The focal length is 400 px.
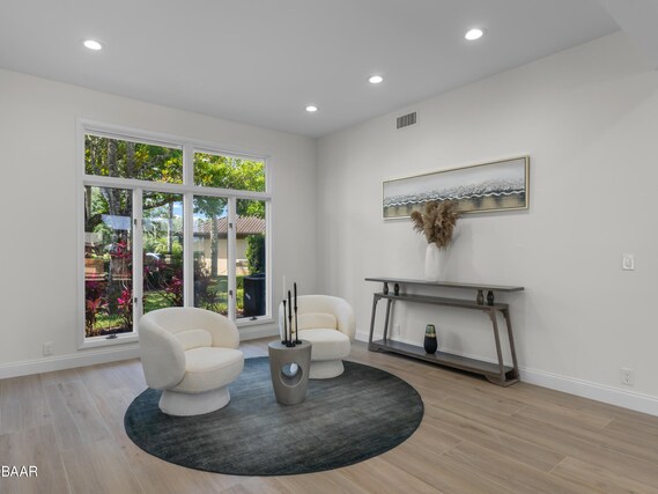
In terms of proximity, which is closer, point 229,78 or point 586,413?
point 586,413

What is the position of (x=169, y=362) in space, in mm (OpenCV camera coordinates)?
(-1135, 822, 2819)

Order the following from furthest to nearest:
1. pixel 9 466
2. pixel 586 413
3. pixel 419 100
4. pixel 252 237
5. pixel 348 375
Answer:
pixel 252 237, pixel 419 100, pixel 348 375, pixel 586 413, pixel 9 466

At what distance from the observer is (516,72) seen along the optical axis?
13.1ft

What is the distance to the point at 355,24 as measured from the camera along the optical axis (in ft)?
10.4

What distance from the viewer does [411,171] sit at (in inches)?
195

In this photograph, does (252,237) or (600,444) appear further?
(252,237)

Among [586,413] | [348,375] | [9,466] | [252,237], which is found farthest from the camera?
[252,237]

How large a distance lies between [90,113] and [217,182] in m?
1.65

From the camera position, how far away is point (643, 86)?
127 inches

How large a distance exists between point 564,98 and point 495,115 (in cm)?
64

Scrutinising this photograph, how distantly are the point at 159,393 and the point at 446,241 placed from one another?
3.18m

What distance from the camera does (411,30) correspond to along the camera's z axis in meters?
3.27

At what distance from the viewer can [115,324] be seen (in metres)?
4.59

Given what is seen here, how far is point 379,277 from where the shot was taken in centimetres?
532

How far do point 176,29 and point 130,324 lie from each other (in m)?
3.26

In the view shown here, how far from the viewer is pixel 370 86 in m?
4.36

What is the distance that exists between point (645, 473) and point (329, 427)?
186 centimetres

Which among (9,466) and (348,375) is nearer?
(9,466)

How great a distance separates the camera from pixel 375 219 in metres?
5.40

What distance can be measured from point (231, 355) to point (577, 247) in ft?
10.1

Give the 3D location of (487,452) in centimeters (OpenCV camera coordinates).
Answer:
(98, 128, 254)

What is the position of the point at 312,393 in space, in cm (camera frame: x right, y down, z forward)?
(-14, 127, 349)
